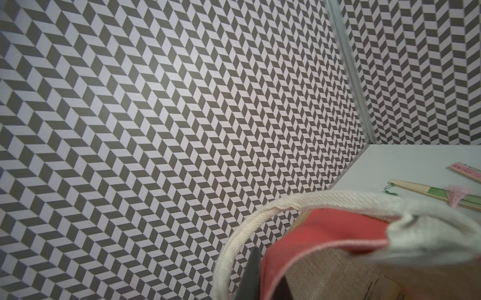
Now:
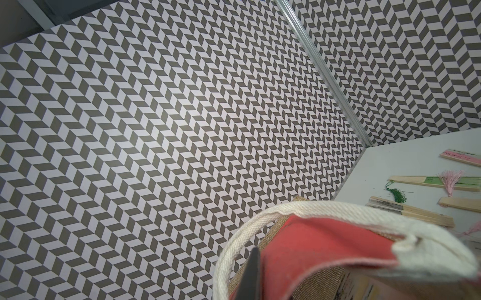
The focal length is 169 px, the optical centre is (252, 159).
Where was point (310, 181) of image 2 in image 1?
[307, 170]
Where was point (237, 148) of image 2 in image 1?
[237, 121]
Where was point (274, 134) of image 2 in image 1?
[280, 113]
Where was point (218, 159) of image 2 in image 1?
[214, 130]
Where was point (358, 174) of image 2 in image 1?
[357, 171]
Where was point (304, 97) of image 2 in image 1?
[319, 76]
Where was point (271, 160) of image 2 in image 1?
[272, 142]
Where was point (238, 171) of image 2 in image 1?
[235, 147]
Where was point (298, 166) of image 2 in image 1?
[299, 152]
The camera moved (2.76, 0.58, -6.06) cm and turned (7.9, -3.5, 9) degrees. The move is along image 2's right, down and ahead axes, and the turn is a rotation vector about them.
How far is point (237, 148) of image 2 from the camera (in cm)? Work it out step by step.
Match in image 1: (237, 121)
Lens distortion: small
With the camera's turn undone = (237, 121) rotated by (-7.9, 3.5, -9) degrees = (244, 147)
Parallax in x = 244 − 237 = 7 px, too small to triangulate
Depth by eye ≈ 57.9 cm
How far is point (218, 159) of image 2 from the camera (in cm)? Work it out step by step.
Match in image 1: (214, 130)
Lens distortion: small
With the camera's turn undone = (214, 130) rotated by (-7.9, 3.5, -9) degrees = (223, 159)
Parallax in x = 223 − 218 = 5 px, too small to triangulate
Depth by eye ≈ 55.0 cm
